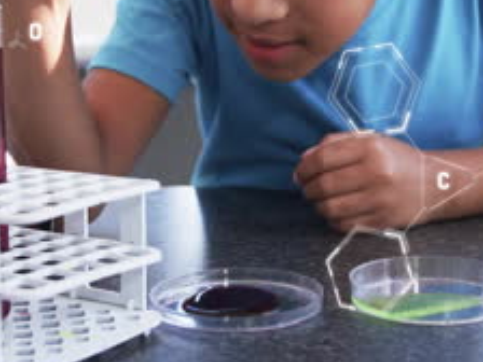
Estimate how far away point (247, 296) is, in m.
0.63
